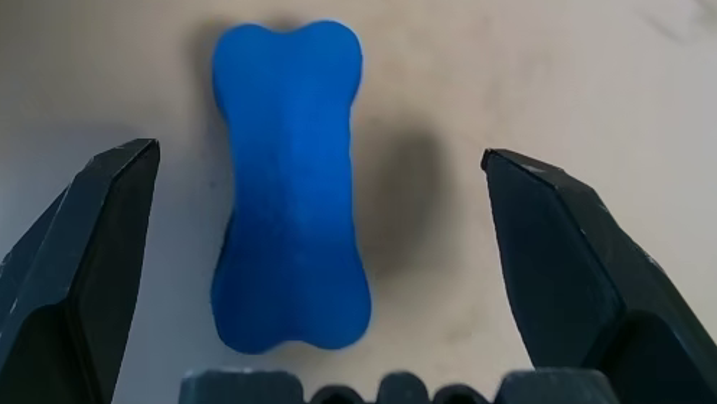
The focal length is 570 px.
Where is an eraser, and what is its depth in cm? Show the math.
Location: (290, 188)
Endpoints: (282, 30), (292, 340)
Apparent span = sqrt((292 - 282)^2 + (340 - 30)^2) = 310 px
True span ≈ 6.4 cm
Distance from the camera = focal length * true span / apparent span = 570 * 6.4 / 310 = 11.8 cm
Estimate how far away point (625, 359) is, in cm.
7.7
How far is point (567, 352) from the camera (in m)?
0.086
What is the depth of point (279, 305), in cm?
11.1
